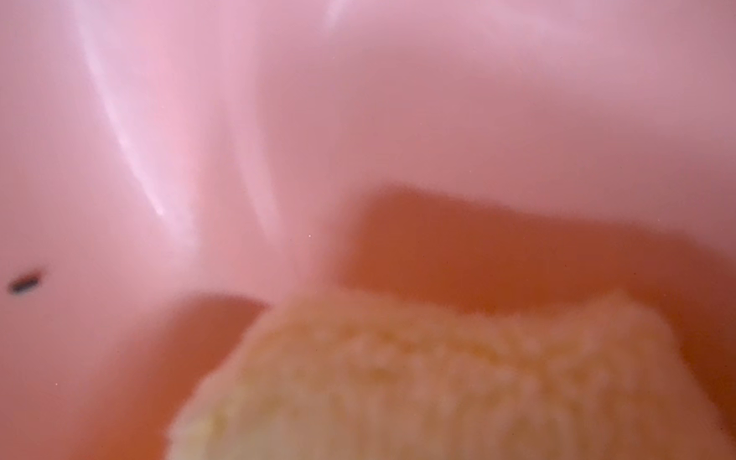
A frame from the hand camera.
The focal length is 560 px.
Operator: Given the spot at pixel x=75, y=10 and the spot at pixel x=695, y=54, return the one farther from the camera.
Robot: the spot at pixel x=75, y=10
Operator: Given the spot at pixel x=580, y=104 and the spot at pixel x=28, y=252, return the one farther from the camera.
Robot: the spot at pixel x=28, y=252
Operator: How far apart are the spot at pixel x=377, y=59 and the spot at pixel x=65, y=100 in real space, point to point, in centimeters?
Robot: roughly 3.9 cm
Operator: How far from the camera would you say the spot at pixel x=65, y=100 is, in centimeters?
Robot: roughly 7.5 cm
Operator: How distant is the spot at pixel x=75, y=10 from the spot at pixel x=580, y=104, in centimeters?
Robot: roughly 5.7 cm
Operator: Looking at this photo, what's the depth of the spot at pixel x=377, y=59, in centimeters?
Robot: roughly 6.3 cm
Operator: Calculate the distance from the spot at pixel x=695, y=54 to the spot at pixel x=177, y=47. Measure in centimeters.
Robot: roughly 5.7 cm
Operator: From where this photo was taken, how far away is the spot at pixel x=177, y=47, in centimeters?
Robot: roughly 7.1 cm
